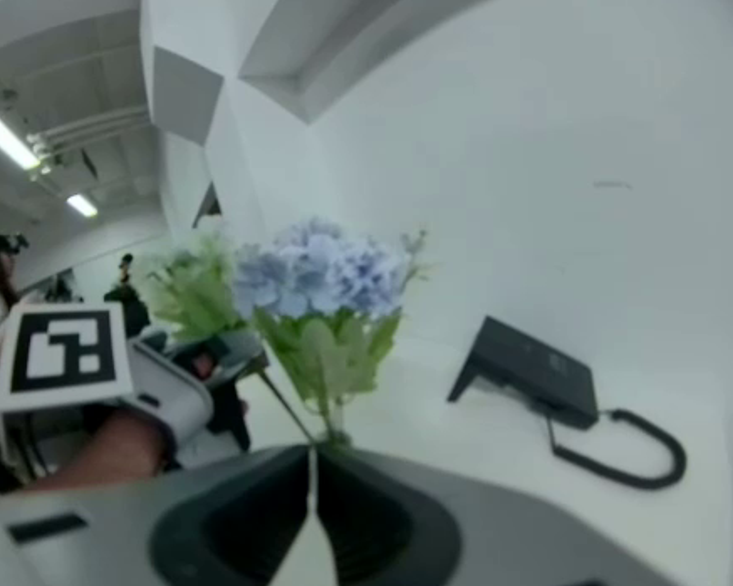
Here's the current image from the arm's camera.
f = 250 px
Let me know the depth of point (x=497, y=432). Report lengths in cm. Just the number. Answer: 29.7
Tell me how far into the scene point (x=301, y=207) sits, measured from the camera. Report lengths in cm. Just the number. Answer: 60.4
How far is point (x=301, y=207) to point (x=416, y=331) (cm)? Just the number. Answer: 40.6
